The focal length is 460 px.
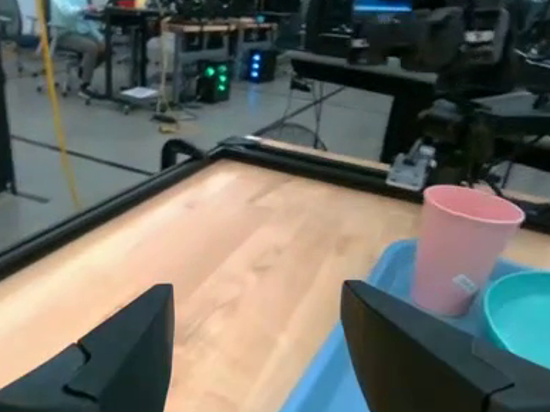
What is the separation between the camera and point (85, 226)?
52.0cm

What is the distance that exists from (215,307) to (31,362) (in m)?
0.17

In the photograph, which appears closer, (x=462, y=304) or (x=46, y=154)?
(x=462, y=304)

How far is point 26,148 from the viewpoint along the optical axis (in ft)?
11.01

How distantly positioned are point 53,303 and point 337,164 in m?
0.57

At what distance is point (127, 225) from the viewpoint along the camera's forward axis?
552 millimetres

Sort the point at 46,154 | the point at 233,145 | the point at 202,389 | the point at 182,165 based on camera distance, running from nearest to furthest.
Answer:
the point at 202,389 < the point at 182,165 < the point at 233,145 < the point at 46,154

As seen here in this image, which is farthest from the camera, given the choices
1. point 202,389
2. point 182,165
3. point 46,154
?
point 46,154

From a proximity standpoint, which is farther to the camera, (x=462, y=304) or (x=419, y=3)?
(x=419, y=3)

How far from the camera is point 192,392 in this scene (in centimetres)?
32.8

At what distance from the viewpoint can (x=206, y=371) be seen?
0.35 meters

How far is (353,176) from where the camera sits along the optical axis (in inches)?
31.51

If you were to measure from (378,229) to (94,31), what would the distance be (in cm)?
453.3

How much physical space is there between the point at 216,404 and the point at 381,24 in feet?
1.50

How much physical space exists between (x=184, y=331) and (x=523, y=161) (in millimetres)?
966

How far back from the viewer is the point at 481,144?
69.8cm

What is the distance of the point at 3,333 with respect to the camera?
0.35m

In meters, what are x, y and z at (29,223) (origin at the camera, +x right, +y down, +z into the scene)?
(-1.300, 0.093, 2.278)

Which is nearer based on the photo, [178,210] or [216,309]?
[216,309]

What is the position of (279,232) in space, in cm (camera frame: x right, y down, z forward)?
(0.3, 3.4, 59.6)

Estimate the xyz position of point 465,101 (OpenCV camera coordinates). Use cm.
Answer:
(26.9, -15.0, 70.5)

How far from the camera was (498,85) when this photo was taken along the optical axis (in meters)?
0.69

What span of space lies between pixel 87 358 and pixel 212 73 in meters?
5.28
